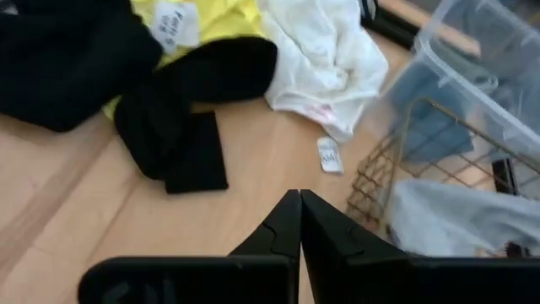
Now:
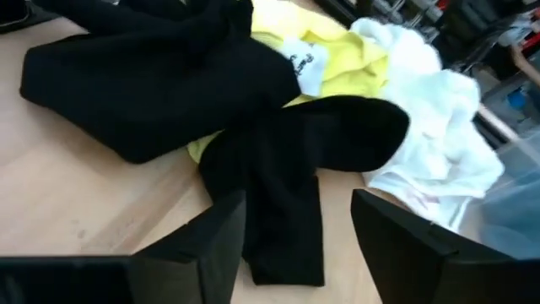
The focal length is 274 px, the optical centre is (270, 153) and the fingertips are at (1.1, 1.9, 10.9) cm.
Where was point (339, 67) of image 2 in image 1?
[210, 15]
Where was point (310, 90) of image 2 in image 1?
[189, 42]
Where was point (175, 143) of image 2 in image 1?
[89, 110]
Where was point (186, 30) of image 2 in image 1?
[61, 22]
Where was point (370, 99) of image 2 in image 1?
[237, 38]
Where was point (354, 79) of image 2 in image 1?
[228, 23]
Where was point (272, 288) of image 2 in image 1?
[185, 195]
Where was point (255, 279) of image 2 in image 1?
[168, 192]
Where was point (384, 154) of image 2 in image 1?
[264, 80]
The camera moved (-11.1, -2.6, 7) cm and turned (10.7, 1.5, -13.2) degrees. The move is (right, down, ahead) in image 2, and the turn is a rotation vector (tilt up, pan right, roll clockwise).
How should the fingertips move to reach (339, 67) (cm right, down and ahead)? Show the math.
Same point in image 1: (210, 15)
Lens distortion: small
With the camera's turn undone = (210, 15) rotated by (-10.7, -1.5, 13.2) degrees = (233, 64)
Shift in x = 233 − 339 = -106 px
Pixels from centre = 233 − 270 = -37 px
Depth = (focal length × move right − pixels from centre × move ahead) ÷ shift = (274 × (-11.1) − (-37) × 7) ÷ (-106) = (-3041.4 − (-259)) ÷ (-106) = -2782.4 ÷ (-106) = 26.2 cm
Right of the camera = (x − centre x) × depth ÷ focal length = (339 − 270) × 26.2 ÷ 274 = 6.6 cm
Down from the camera = (y − centre y) × depth ÷ focal length = (67 − 153) × 26.2 ÷ 274 = -8.2 cm
Offset = (right, down, depth) − fingertips = (6.6, -8.2, 26.2) − (1.1, 1.9, 10.9) = (5.5, -10.1, 15.3) cm
If I closed now, would that point be between the fingertips? no
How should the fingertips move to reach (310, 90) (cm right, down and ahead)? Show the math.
Same point in image 1: (189, 42)
Lens distortion: small
With the camera's turn undone = (189, 42) rotated by (-10.7, -1.5, 13.2) degrees = (207, 82)
Shift in x = 207 − 310 = -103 px
Pixels from centre = 207 − 270 = -63 px
Depth = (focal length × move right − pixels from centre × move ahead) ÷ shift = (274 × (-11.1) − (-63) × 7) ÷ (-103) = (-3041.4 − (-441)) ÷ (-103) = -2600.4 ÷ (-103) = 25.2 cm
Right of the camera = (x − centre x) × depth ÷ focal length = (310 − 270) × 25.2 ÷ 274 = 3.7 cm
Down from the camera = (y − centre y) × depth ÷ focal length = (90 − 153) × 25.2 ÷ 274 = -5.8 cm
Offset = (right, down, depth) − fingertips = (3.7, -5.8, 25.2) − (1.1, 1.9, 10.9) = (2.6, -7.7, 14.3) cm
If I closed now, would that point be between the fingertips? no
